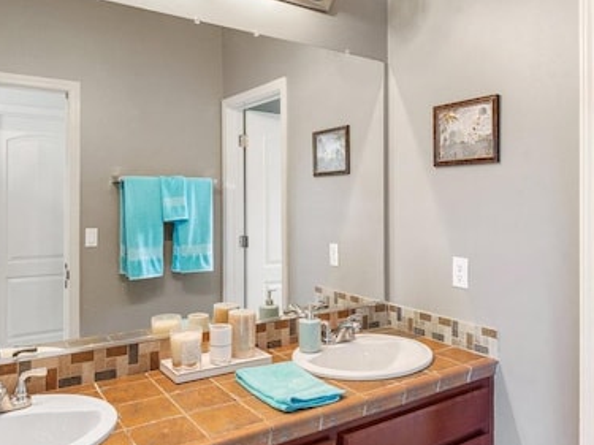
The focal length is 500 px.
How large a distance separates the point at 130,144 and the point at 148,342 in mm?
633

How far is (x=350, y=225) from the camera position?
83.2 inches

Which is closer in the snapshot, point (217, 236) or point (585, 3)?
point (585, 3)

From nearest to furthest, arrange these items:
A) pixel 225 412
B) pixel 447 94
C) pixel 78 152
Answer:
pixel 225 412 < pixel 78 152 < pixel 447 94

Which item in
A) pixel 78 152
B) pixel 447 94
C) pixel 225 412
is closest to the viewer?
pixel 225 412

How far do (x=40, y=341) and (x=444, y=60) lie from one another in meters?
1.65

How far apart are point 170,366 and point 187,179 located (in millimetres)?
618

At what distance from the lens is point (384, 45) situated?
2113 mm

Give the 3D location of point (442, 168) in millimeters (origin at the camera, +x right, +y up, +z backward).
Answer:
(559, 208, -1889)

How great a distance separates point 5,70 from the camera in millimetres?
1410

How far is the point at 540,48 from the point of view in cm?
156

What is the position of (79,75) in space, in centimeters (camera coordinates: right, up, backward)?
(-66, 45, -152)

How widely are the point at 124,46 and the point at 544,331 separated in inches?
63.7

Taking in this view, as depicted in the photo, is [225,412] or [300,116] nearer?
[225,412]

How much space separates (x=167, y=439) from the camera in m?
1.15

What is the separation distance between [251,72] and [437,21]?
0.75 meters

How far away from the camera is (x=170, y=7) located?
1.62 meters

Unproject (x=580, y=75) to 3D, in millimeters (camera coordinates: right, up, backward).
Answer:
(844, 439, -1441)

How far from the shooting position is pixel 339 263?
211cm

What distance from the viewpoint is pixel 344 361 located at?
5.93 feet

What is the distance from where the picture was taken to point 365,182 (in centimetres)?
212

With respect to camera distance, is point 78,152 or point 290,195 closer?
point 78,152

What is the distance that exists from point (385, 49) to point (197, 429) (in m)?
1.65
